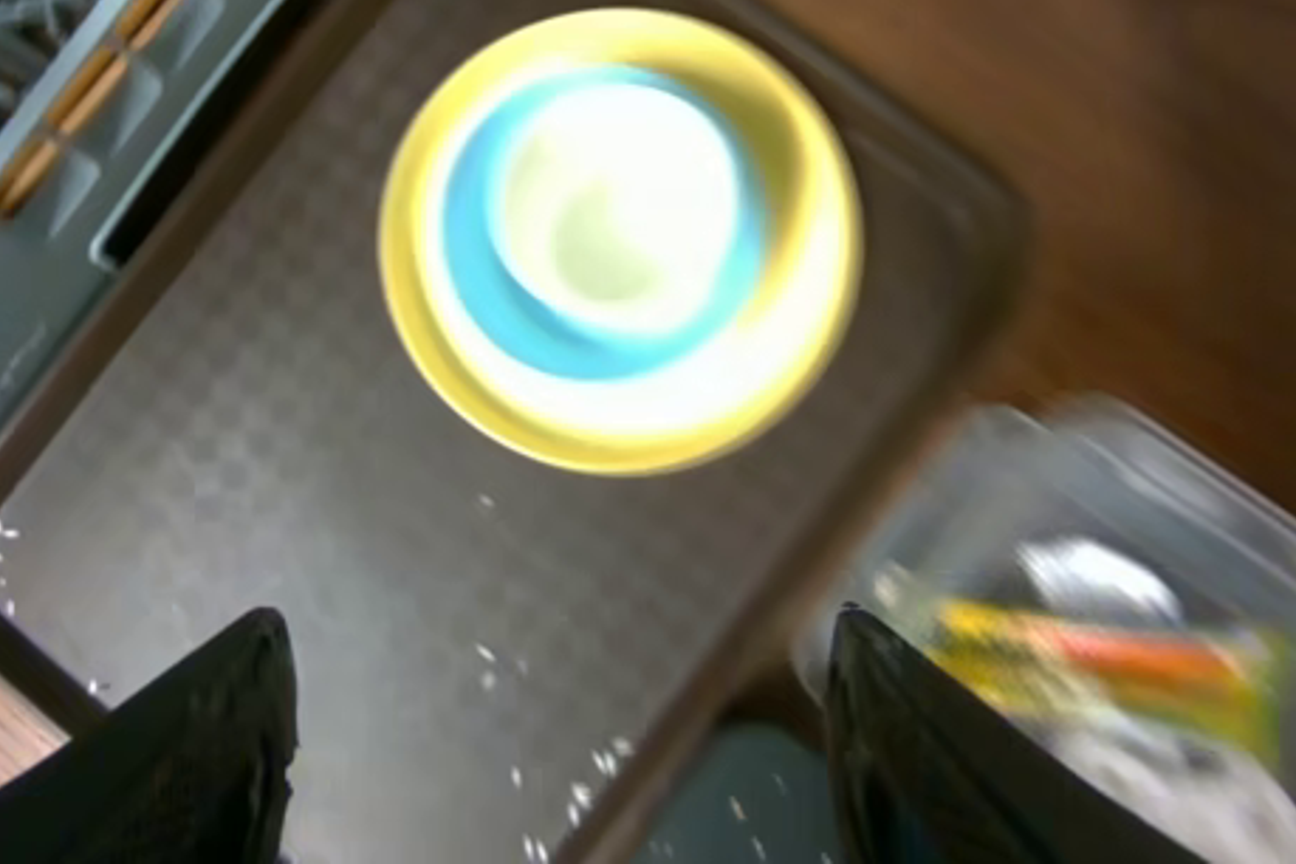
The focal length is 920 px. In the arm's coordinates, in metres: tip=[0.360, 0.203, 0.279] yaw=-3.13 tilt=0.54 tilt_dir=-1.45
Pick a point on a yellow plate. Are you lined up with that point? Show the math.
Yellow plate: pixel (653, 422)
Going straight down, the gripper lands at: (593, 512)
Offset right in the picture ≈ 0.023 m
Offset up in the picture ≈ 0.037 m
Picture right, in the arm's axes = (cos(yaw), sin(yaw)) = (cos(-3.13), sin(-3.13)) = (-1.000, -0.012)
Picture up, in the arm's axes = (-sin(yaw), cos(yaw)) = (0.012, -1.000)
Move = offset right × picture right + offset up × picture up = 0.023 × (-1.000, -0.012) + 0.037 × (0.012, -1.000) = (-0.023, -0.037) m
New position = tip + move = (0.360, 0.203) + (-0.023, -0.037) = (0.337, 0.166) m
Length of the move = √((-0.023)² + (-0.037)²) = 0.044 m
Lined up (within 0.02 m)? 0.044 ≥ 0.02, so no
